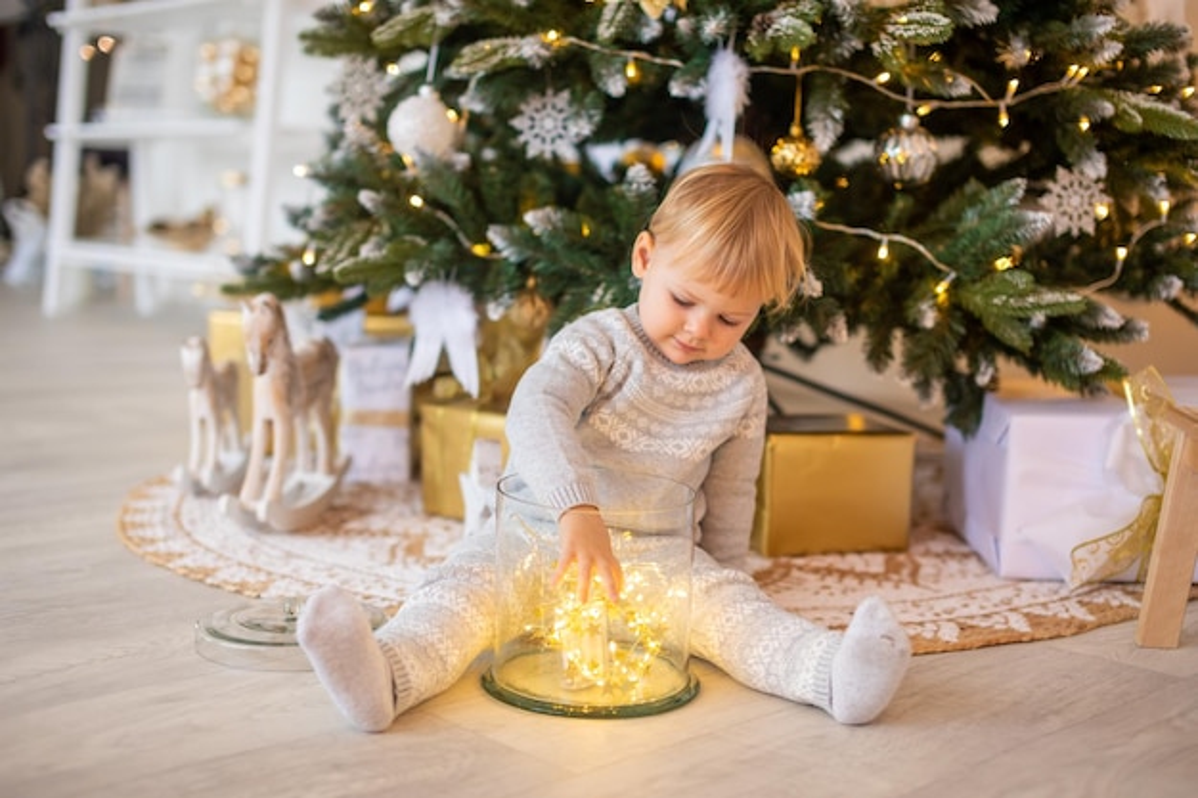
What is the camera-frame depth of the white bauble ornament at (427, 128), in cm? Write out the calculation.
Edge pixels: (424, 85), (424, 157)
Real span across the line of sight ≈ 8.5 cm
Apparent span = 157 - 85 = 72 px
Focal length ≈ 1360 px
Depth = focal length * real span / apparent span = 1360 * 8.5 / 72 = 160.6 cm
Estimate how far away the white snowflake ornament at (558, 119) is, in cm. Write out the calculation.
Edge pixels: (509, 122), (595, 122)
Real span across the line of sight ≈ 9.9 cm
Apparent span = 595 - 509 = 86 px
Depth = focal length * real span / apparent span = 1360 * 9.9 / 86 = 156.6 cm
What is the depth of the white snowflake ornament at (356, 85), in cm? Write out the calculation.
Edge pixels: (359, 56), (359, 121)
Real span across the line of sight ≈ 8.4 cm
Apparent span = 121 - 56 = 65 px
Depth = focal length * real span / apparent span = 1360 * 8.4 / 65 = 175.8 cm
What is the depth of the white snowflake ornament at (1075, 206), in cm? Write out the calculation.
Edge pixels: (1038, 201), (1111, 201)
Real span across the line of sight ≈ 8.2 cm
Apparent span = 1111 - 1038 = 73 px
Depth = focal length * real span / apparent span = 1360 * 8.2 / 73 = 152.8 cm
